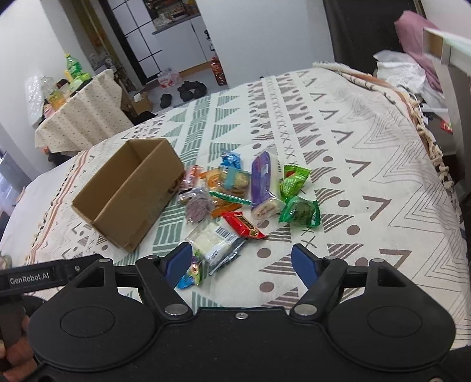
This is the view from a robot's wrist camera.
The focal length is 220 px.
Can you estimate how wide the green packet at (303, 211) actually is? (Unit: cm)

~3.2 cm

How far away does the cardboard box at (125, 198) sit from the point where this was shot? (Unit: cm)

~30.7 cm

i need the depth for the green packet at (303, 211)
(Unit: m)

~0.266 m

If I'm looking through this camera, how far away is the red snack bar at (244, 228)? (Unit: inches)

~11.3 in

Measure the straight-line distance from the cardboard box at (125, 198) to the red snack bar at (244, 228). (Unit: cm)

~19.0 cm

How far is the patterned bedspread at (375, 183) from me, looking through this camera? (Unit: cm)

~27.9 cm

